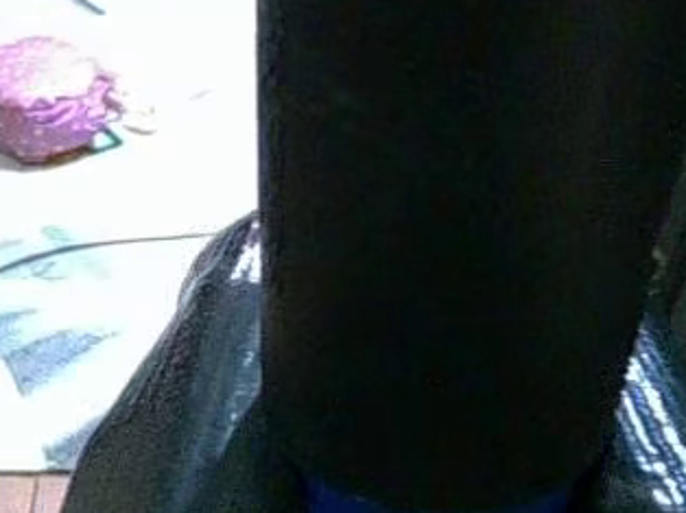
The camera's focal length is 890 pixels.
Prompt: Find the depth of pixel 40,182. Tell me briefly.
Response: About 1417mm.

Prompt: Estimate how far from the lens pixel 27,439 is. Tell me briefly.
Response: About 1046mm from the camera.

Prompt: So how far away from us is pixel 298,431 in this picture? Answer in a sentence.
Response: It's about 61mm away.

Prompt: So how far away from us is pixel 186,476 in this picture? Tell me briefly.
Response: About 58mm.

Prompt: pixel 158,125 vs pixel 370,476, which is further away
Answer in a sentence.
Response: I think pixel 158,125.

